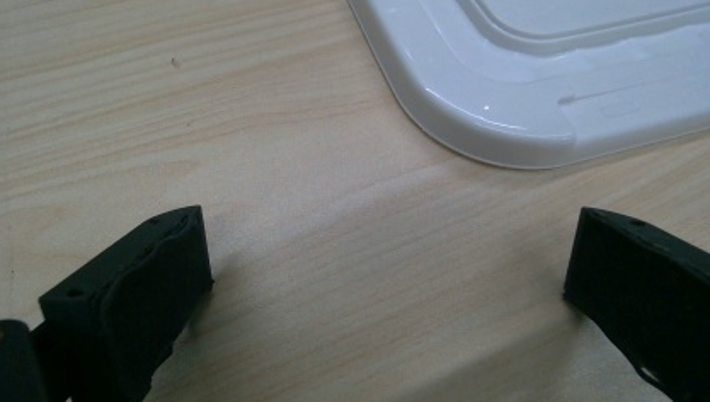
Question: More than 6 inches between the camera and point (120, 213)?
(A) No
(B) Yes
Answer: (A)

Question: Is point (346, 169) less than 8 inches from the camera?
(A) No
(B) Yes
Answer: (B)

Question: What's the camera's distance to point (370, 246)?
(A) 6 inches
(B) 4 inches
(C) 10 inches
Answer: (B)

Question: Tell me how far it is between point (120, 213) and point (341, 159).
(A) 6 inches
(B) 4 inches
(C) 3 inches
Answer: (C)

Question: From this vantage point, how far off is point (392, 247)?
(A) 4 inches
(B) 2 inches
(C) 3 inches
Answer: (A)

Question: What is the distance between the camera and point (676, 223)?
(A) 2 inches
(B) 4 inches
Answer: (B)

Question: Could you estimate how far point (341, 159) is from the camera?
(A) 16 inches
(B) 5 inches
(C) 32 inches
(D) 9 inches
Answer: (B)

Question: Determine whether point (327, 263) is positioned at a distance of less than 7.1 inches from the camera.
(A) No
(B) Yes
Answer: (B)

